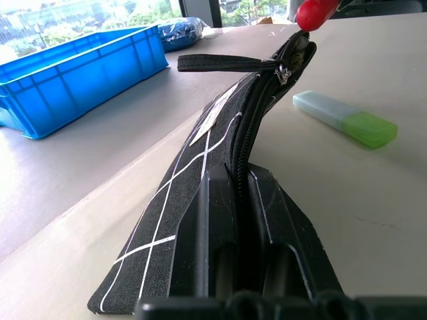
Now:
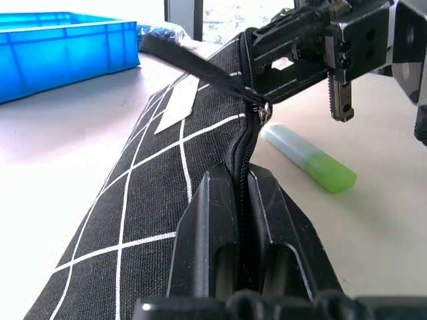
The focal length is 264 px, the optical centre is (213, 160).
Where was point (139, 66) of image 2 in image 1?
[168, 66]
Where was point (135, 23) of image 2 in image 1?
[156, 26]
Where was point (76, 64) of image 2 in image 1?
[113, 78]
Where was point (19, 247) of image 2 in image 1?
[104, 236]
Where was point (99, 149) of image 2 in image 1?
[149, 149]
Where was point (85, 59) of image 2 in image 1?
[120, 72]
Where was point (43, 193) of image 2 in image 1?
[111, 193]
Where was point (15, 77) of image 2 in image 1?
[68, 103]
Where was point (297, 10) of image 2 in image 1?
out of view
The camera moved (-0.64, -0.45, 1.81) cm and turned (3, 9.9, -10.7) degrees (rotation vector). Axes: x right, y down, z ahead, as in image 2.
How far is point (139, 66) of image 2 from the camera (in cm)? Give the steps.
Match in image 1: (168, 66)
Lens distortion: small
Corrected for the turn = (168, 66) rotated by (-3, -9.9, 10.7) degrees = (138, 67)
Disparity in x = 138 − 139 = -1 px, too small to triangulate
Depth by eye ≈ 51.3 cm
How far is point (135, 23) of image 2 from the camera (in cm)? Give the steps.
Match in image 1: (156, 26)
Lens distortion: small
Corrected for the turn = (156, 26) rotated by (-3, -9.9, 10.7) degrees = (134, 25)
Disparity in y = 25 − 23 = 2 px, too small to triangulate
Depth by eye ≈ 47.7 cm
